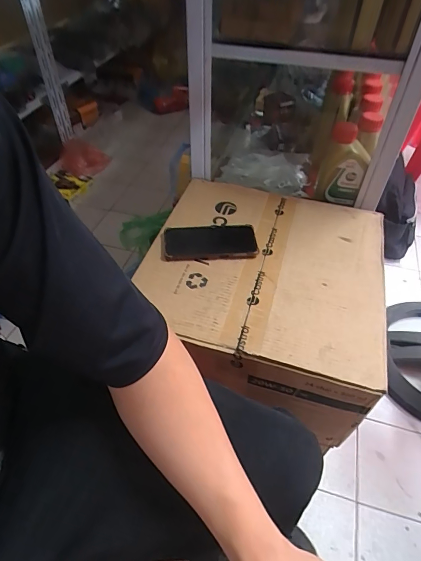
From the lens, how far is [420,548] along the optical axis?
0.75 meters

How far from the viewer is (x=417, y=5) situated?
1.721 feet

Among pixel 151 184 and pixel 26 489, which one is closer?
pixel 26 489

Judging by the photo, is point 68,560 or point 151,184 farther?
point 151,184

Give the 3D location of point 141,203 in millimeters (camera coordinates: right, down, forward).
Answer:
(-290, -322, 1509)

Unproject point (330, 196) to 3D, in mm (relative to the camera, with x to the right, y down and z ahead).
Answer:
(256, -179, 773)

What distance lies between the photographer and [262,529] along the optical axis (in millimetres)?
308

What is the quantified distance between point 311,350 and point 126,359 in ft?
0.97

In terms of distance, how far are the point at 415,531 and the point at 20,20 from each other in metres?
2.13

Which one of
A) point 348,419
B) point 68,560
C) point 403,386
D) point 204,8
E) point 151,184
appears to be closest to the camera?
point 68,560

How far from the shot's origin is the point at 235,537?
0.978 feet

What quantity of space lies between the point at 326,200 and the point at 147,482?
0.65 m

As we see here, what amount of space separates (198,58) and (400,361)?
923mm

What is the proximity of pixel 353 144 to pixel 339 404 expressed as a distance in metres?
0.48

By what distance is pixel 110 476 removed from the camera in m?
0.34

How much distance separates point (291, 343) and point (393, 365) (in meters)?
0.67

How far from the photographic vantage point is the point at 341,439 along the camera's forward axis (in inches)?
23.98

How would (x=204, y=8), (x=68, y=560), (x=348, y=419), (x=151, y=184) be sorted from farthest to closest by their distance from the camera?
(x=151, y=184), (x=204, y=8), (x=348, y=419), (x=68, y=560)

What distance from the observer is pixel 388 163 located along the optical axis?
69.5cm

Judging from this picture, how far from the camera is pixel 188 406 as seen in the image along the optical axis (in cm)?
31.5

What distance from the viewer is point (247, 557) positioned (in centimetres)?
29.4

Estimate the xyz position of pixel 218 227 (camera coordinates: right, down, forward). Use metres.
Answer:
(0.014, -0.100, 0.683)

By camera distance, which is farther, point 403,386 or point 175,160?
point 175,160
